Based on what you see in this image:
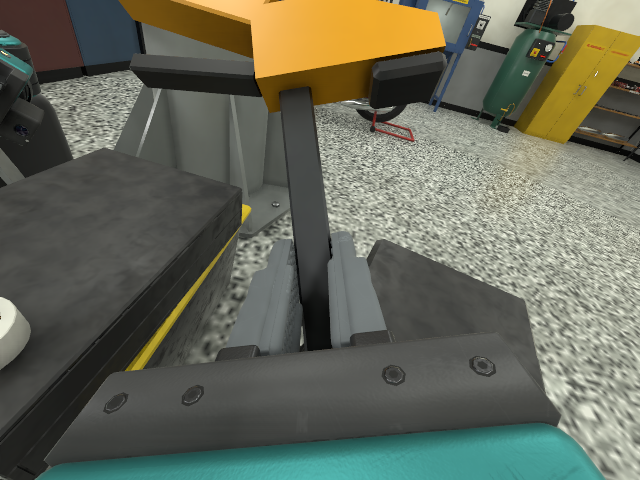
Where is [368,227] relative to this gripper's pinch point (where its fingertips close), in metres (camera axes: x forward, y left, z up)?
(1.377, -0.273, 0.079)

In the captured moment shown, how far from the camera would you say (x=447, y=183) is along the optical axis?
2267 mm

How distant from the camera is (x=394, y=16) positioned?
0.154m

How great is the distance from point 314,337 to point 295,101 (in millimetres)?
133

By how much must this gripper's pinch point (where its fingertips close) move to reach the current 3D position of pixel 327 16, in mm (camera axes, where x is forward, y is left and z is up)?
(4, -7, 138)

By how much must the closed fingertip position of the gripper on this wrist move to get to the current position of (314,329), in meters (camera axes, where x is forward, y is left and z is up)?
(-0.016, 0.000, -0.035)

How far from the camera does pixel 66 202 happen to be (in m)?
0.553

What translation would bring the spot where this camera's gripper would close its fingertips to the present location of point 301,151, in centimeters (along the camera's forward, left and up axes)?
(0.3, 0.8, 6.0)

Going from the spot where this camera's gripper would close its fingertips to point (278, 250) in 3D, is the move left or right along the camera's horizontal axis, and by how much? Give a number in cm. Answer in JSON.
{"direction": "left", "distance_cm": 1.8}

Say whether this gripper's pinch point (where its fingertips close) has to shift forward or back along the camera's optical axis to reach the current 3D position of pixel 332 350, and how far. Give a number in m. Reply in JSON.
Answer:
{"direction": "back", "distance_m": 0.089}

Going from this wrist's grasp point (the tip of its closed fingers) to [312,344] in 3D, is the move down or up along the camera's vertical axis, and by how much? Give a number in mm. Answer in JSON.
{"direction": "down", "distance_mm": 42}

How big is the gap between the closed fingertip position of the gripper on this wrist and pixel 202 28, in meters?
0.172

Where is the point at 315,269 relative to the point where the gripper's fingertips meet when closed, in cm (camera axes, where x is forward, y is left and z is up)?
(-1.1, 0.0, -0.6)

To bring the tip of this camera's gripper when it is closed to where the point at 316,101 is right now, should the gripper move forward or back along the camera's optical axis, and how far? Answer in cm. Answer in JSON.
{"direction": "forward", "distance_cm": 2.4}

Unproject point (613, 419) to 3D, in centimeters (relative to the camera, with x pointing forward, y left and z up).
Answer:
(93.3, -99.8, -61.1)

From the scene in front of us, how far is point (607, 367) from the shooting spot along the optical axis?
1104mm

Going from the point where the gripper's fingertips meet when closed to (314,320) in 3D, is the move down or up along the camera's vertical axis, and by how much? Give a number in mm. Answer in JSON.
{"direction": "down", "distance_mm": 31}

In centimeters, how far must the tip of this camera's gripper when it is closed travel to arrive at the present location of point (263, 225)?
119.6
